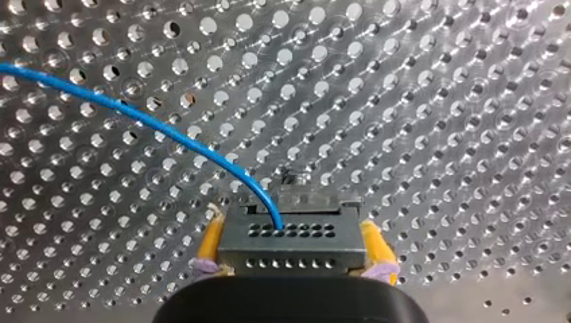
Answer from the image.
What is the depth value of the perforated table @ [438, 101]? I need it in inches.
9.5 in
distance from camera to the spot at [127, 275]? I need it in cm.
29.8 cm
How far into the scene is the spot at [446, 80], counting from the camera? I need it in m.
0.235 m
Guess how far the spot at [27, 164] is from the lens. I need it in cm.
26.0 cm
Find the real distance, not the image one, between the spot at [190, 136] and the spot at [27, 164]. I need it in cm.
10.8 cm
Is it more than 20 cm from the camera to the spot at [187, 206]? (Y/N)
Y
